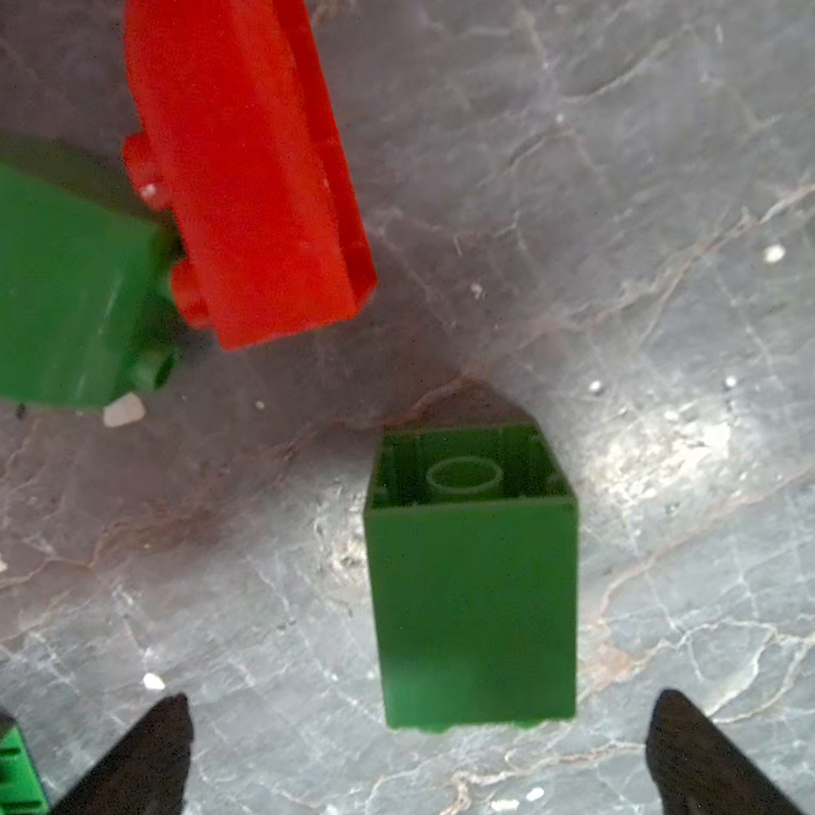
### Of the two ends of the x-interval covering the green square brick at column 478, row 601 and the red curved brick at column 240, row 151, which, left or right, is set by the green square brick at column 478, row 601?
a. right
b. left
a

### Would it be wrong to deny that the red curved brick at column 240, row 151 is to the left of the green square brick at column 478, row 601, from the camera's perspective?
a. no
b. yes
b

### Plotting raw top-origin pixel (x, y) centers on a standard y-up chart, which point sits nearer the chart's top, the green square brick at column 478, row 601 or the red curved brick at column 240, row 151?
a. the green square brick
b. the red curved brick
a

